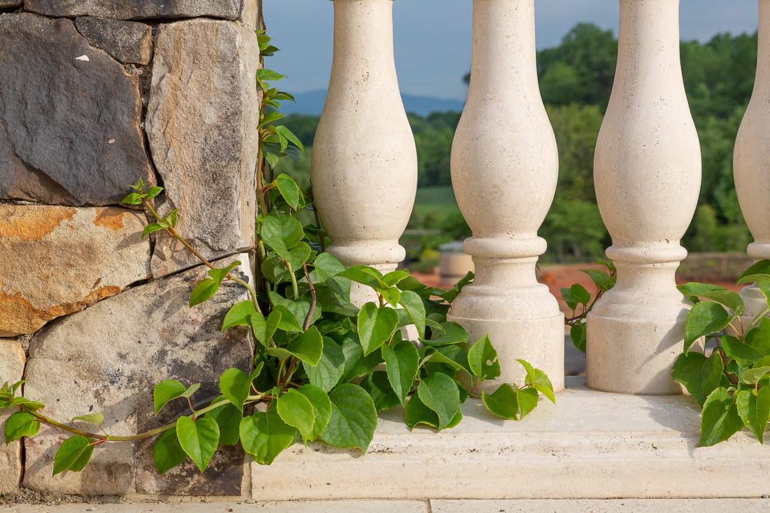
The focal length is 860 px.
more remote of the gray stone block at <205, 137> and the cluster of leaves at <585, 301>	the cluster of leaves
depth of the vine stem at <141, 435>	36.8 inches
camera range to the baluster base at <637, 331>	42.3 inches
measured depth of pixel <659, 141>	41.7 inches
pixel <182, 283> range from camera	37.9 inches
